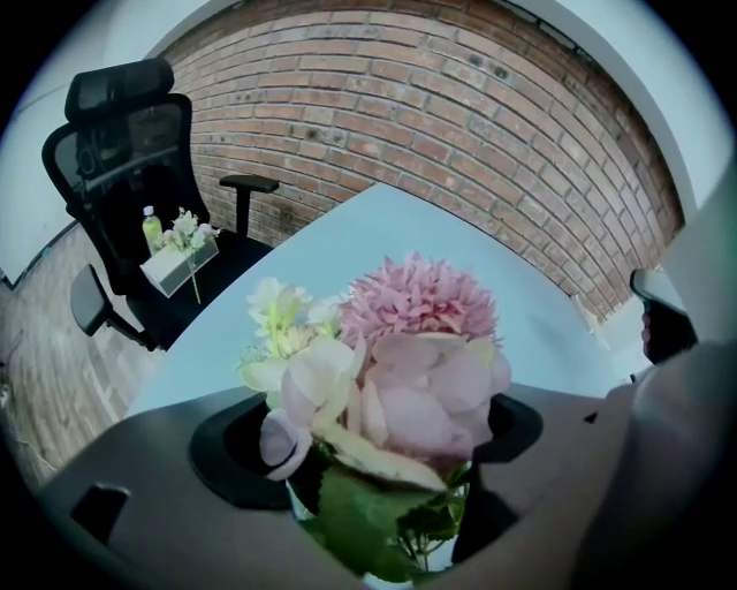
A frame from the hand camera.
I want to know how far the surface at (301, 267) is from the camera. 0.177 metres.
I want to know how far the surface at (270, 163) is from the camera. 0.522 metres.
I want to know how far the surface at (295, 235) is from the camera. 0.207 metres.
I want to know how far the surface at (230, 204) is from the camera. 0.706 metres.
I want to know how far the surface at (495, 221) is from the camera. 0.450 metres.
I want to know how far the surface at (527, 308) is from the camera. 0.277 metres.
